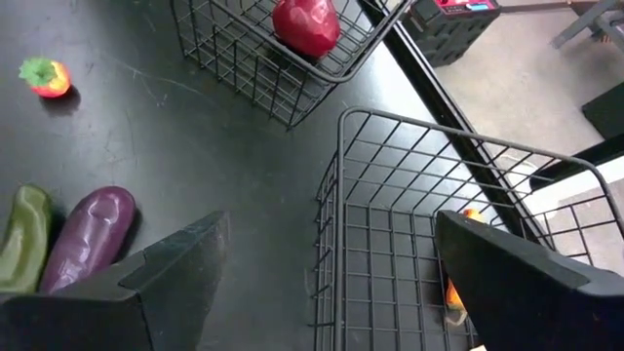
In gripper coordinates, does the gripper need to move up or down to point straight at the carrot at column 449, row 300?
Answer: The gripper should go down.
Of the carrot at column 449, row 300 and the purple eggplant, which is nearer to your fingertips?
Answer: Closest is the purple eggplant.
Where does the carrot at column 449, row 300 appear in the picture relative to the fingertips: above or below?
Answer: In the picture, the carrot at column 449, row 300 is below the fingertips.
